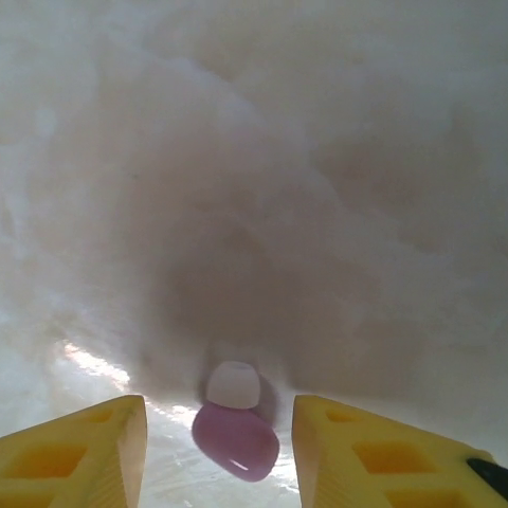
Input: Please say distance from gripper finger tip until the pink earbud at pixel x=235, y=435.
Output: Looks like 6 millimetres.
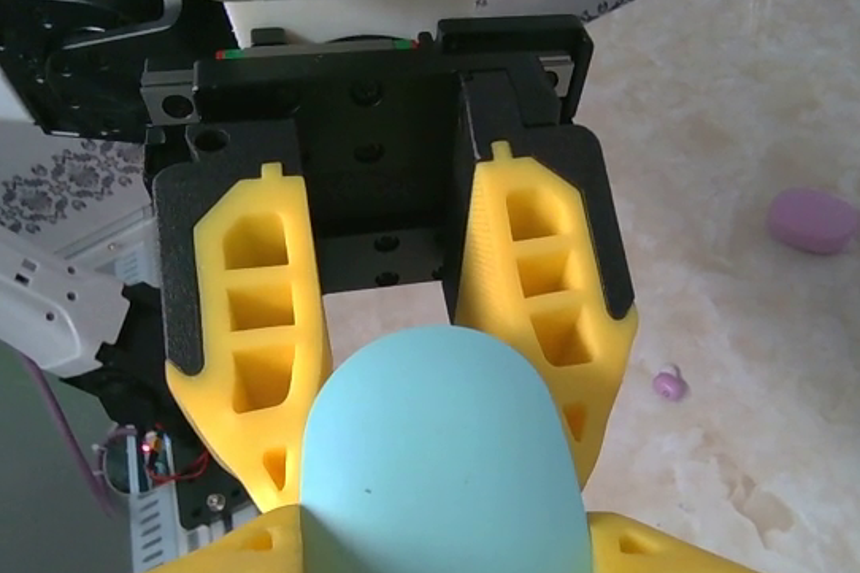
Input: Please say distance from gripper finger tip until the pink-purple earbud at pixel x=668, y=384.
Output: Looks like 377 millimetres.
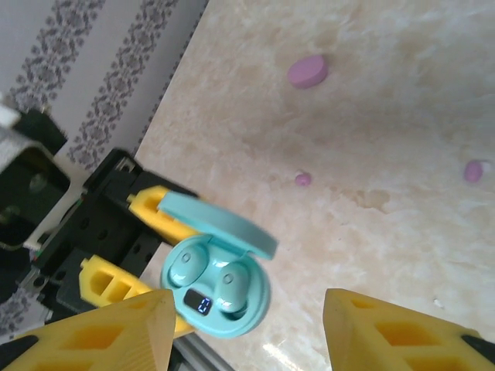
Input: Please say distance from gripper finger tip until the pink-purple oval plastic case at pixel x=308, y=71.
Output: Looks like 428 millimetres.
